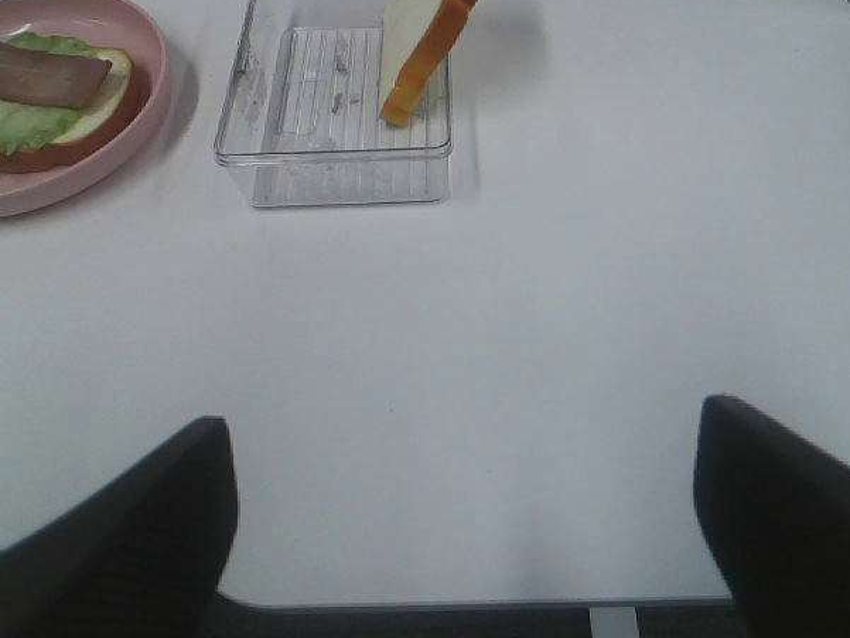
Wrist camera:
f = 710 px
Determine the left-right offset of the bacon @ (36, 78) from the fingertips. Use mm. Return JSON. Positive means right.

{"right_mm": -255}

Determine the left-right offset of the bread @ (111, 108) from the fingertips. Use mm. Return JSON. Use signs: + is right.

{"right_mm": -207}

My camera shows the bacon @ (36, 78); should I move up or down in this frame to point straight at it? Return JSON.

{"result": "up"}

